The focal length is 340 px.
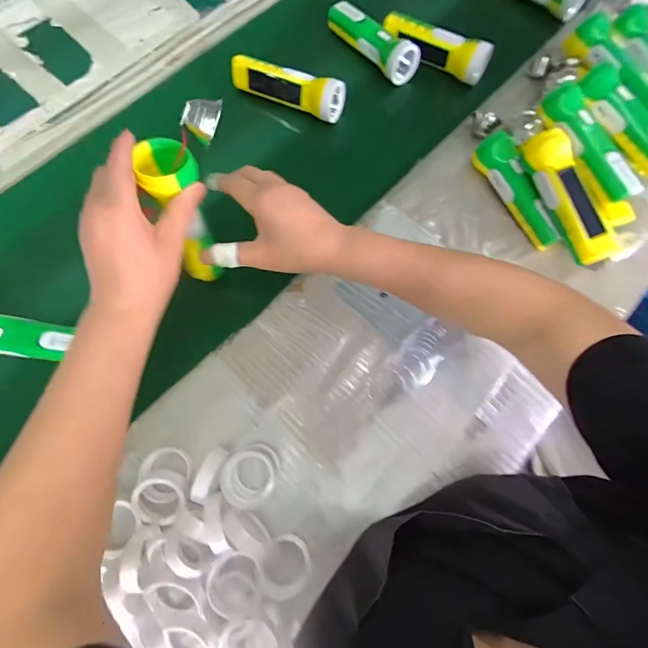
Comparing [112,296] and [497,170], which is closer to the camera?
[112,296]

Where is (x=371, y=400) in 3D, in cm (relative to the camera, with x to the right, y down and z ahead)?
(5.6, 8.9, 39.5)

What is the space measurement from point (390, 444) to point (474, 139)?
0.439 m

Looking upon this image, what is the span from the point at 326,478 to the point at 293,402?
0.090m

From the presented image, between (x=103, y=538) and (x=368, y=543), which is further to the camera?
(x=368, y=543)

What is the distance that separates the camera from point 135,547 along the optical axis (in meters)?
0.332

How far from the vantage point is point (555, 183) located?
395 mm

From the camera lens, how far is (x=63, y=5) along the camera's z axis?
1.957 feet

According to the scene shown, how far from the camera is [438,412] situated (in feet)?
1.293

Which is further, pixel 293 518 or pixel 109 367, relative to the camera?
pixel 293 518

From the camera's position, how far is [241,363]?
40.9cm

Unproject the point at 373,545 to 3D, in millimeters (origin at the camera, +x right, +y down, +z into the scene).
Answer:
(39, 172, 266)

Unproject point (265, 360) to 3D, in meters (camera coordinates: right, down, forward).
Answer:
(-0.068, 0.043, 0.407)

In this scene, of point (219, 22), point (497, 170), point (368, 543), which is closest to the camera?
point (368, 543)

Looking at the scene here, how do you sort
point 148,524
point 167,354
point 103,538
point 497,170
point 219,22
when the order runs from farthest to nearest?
point 219,22, point 167,354, point 497,170, point 148,524, point 103,538

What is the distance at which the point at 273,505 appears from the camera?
14.43 inches

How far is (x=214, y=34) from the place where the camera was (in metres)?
0.559

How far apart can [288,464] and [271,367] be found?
0.110 metres

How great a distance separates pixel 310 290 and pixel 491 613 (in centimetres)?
33.7

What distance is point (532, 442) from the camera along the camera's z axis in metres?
0.383

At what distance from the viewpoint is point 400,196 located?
0.483 m

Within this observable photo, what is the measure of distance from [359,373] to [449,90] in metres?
0.490

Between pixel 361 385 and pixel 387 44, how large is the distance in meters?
0.504
